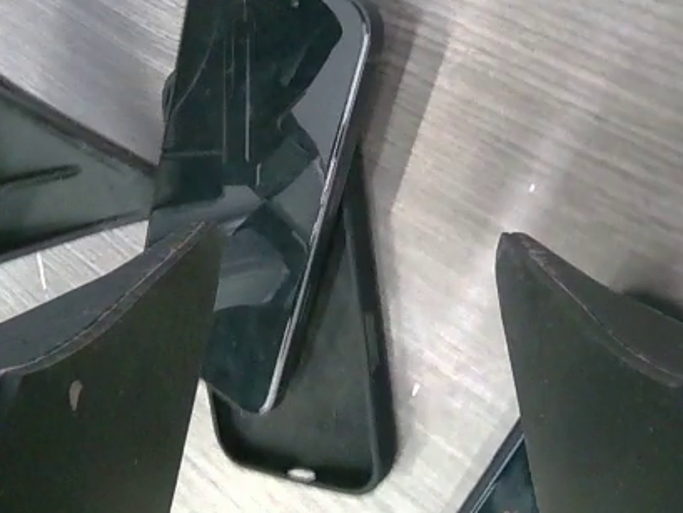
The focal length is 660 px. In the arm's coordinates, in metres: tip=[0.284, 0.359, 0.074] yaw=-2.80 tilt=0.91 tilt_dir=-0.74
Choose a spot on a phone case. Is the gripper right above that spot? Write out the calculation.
Phone case: pixel (328, 436)
Going straight down, the gripper lands at: (452, 213)
Gap right in the picture ≈ -0.048 m
Gap up in the picture ≈ -0.086 m
Picture right, in the arm's axes = (cos(yaw), sin(yaw)) = (cos(-2.80), sin(-2.80)) = (-0.942, -0.335)
Picture up, in the arm's axes = (-sin(yaw), cos(yaw)) = (0.335, -0.942)
Move = gap right × picture right + gap up × picture up = -0.048 × (-0.942, -0.335) + (-0.086) × (0.335, -0.942) = (0.016, 0.097) m
Goal = tip + move = (0.284, 0.359) + (0.016, 0.097) = (0.300, 0.456) m
Distance to move = √(0.016² + 0.097²) = 0.098 m
Lined up (within 0.02 m)? 0.098 ≥ 0.02, so no
